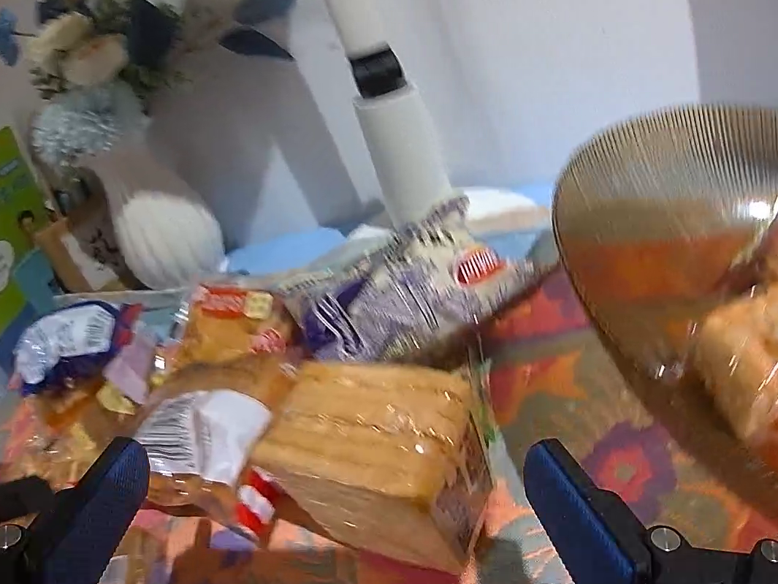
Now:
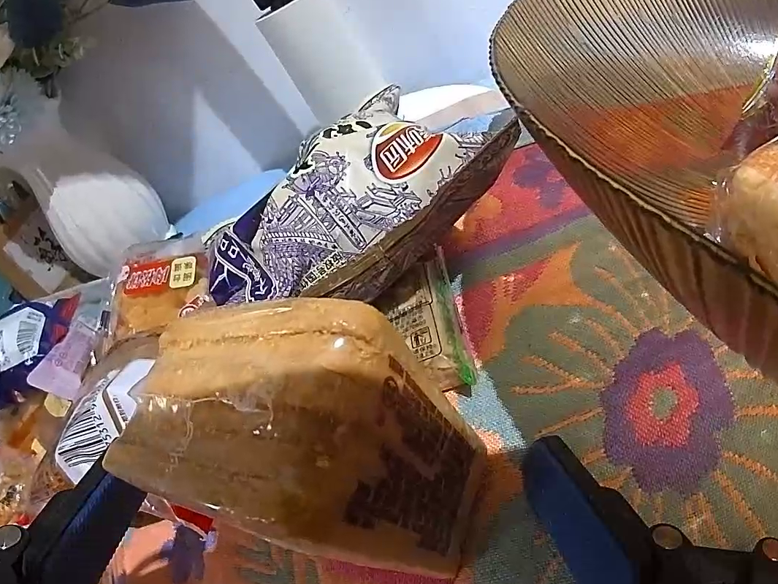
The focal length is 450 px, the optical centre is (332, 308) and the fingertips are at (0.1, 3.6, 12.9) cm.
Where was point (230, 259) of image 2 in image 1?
[327, 318]
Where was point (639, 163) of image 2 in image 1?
[637, 294]
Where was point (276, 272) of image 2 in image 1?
[367, 335]
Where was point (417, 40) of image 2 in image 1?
[479, 145]
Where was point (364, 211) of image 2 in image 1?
[442, 306]
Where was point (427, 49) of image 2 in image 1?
[486, 154]
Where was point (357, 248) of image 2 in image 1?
[432, 332]
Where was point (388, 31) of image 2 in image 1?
[457, 131]
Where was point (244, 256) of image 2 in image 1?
[340, 317]
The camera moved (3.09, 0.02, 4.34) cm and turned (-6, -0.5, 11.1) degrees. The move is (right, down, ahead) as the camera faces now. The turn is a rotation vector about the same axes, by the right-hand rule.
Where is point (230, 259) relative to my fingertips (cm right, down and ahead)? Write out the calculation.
In image 1: (327, 318)
Lens distortion: small
With the camera's turn undone = (327, 318) rotated by (6, 0.5, -11.1) degrees = (328, 271)
Shift in x = 328 - 230 = 98 px
Pixels from centre = 328 - 332 = -4 px
Depth = (focal length · move right - pixels from centre · move ahead) / shift = (450 · 3.09 - (-4) · 4.34) / 98 = (1390.5 - (-17.36)) / 98 = 1407.86 / 98 = 14.4 cm
Right of the camera = (x - centre x) · depth / focal length = (230 - 332) · 14.4 / 450 = -3.3 cm
Down from the camera = (y - centre y) · depth / focal length = (259 - 308) · 14.4 / 450 = -1.6 cm
From the fingertips = (right, down, depth) - fingertips = (-3.3, -1.6, 14.4) - (0.1, 3.6, 12.9) = (-3.4, -5.2, 1.5) cm
If I closed now, would that point be between the fingertips? no
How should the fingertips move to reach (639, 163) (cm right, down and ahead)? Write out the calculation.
In image 1: (637, 294)
Lens distortion: too large to triangulate
Depth by eye ≈ 12.2 cm
Right of the camera ≈ 10.6 cm
Down from the camera ≈ -5.0 cm
From the fingertips = (right, down, depth) - fingertips = (10.6, -5.0, 12.2) - (0.1, 3.6, 12.9) = (10.5, -8.6, -0.7) cm
If I closed now, would that point be between the fingertips? no
